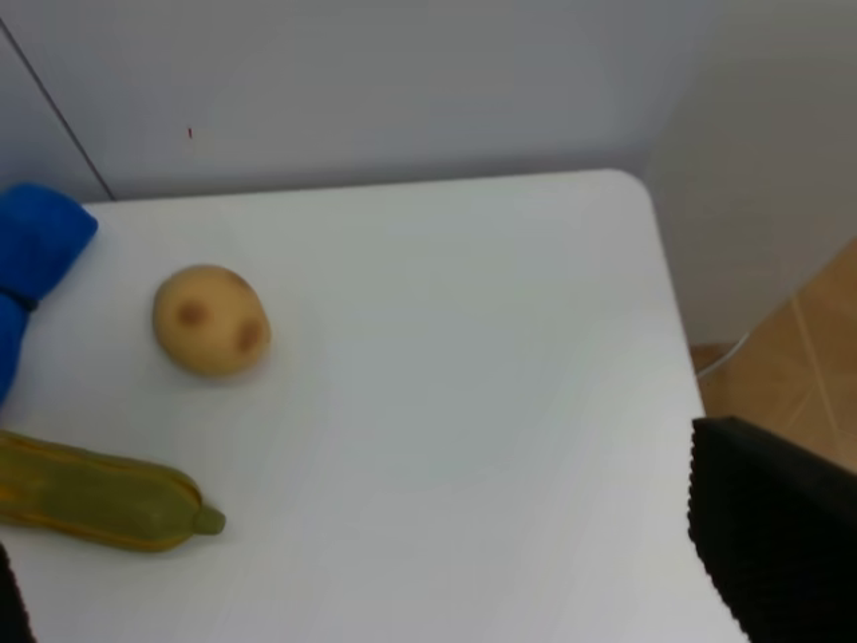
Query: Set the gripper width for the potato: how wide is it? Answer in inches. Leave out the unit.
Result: 2.8
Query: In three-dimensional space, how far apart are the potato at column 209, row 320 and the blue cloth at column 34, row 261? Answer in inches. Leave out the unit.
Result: 5.1
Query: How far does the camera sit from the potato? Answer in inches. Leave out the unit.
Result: 20.5
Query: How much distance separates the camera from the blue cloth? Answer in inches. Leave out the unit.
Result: 21.5
